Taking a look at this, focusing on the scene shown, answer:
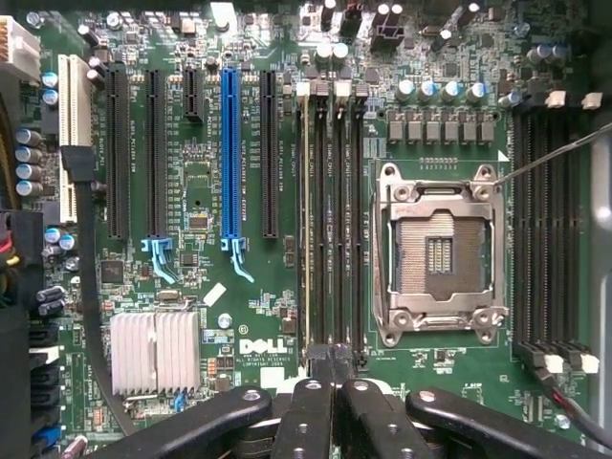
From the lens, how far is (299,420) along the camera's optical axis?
0.09 m

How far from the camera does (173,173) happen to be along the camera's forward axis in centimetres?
20.8

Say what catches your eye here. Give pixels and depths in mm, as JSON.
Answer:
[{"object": "heatsink", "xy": [154, 349], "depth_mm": 199}, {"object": "slim green ram", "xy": [306, 220], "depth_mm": 206}, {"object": "empty processor socket", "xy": [435, 252], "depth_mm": 213}, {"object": "motherboard", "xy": [202, 205], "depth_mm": 208}]

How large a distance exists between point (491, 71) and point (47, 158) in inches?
10.01

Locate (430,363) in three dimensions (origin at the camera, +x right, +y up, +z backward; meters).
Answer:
(0.072, -0.074, -0.215)

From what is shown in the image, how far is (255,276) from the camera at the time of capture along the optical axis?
0.689 ft

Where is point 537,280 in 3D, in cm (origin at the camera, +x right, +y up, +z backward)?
(13.3, -2.6, -21.3)

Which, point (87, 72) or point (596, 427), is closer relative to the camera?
point (596, 427)

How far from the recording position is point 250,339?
21.0cm

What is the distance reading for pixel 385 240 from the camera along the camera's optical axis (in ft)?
0.69

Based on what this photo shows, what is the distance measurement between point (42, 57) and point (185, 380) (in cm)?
19.2

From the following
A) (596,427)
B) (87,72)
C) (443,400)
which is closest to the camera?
(443,400)

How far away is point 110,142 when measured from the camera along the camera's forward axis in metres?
0.20

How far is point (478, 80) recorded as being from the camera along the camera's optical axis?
214 millimetres

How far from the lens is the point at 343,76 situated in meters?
0.21

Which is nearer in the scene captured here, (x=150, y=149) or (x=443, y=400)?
(x=443, y=400)

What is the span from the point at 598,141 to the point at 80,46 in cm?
29.7

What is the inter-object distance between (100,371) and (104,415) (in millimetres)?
27
